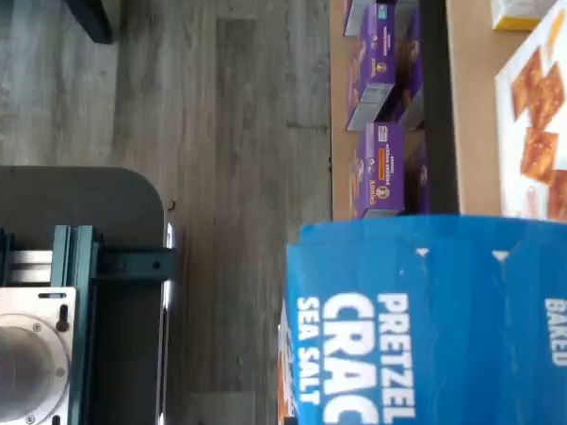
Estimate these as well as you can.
**So how far is the surface at (x=359, y=147) from the surface at (x=306, y=190)? Reply in plain English.**
Close to 21.2 centimeters.

**the depth at the surface at (x=359, y=147)? Reply in plain English.**
It's about 92.4 centimeters away.

**please estimate depth for the surface at (x=549, y=32)
Reply in plain English.**
30.9 centimeters or so.

**distance camera the surface at (x=271, y=70)
Reply in plain English.**
Roughly 117.3 centimeters.

